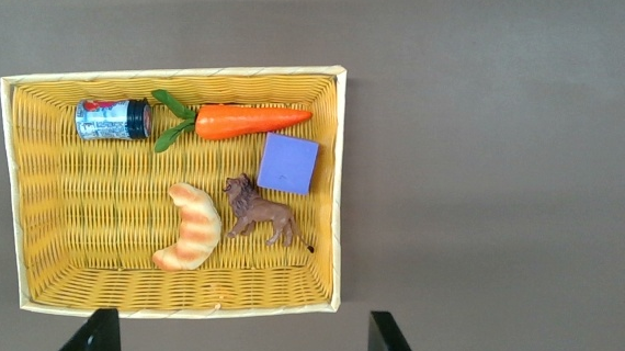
Measured along the approach axis, the fingertips are short of the small can by 34 cm.
Aiming the tool tip at the purple block without moving forward requires 3 cm to the right and 2 cm up.
The left/right displacement of the striped croissant relative to the tool tip is 8 cm to the left.
The TCP must translate sideways to align with the carrot seen at (216, 121), by 6 cm to the left.
Aiming the tool tip at the small can without moving forward requires 19 cm to the left and 7 cm up.
Along where the gripper points, the separation between its tips and the carrot seen at (216, 121) is 36 cm.
The fingertips would draw level with the purple block after a forward move of 33 cm.
